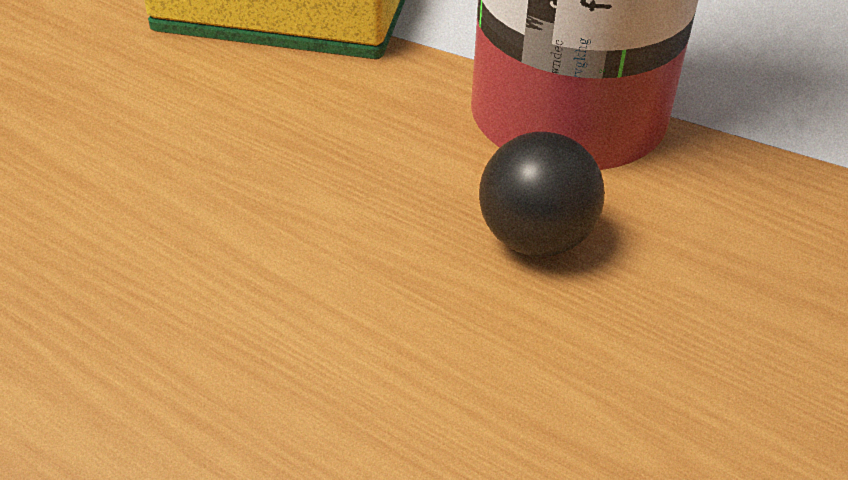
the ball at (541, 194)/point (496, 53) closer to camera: the ball at (541, 194)
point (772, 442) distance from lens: 0.276 m
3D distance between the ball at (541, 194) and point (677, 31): 0.081 m
